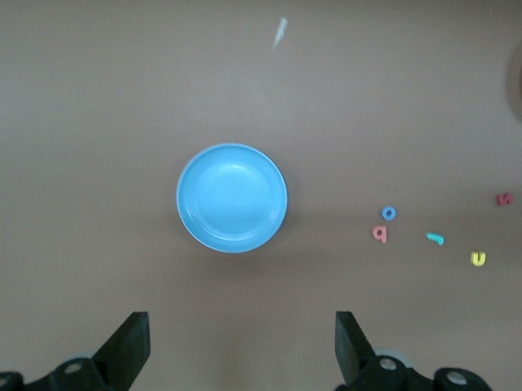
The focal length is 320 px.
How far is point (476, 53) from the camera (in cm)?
55.2
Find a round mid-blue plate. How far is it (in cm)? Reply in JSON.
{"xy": [231, 195], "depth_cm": 58.5}
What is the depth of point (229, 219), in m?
0.59
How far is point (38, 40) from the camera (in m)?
0.55
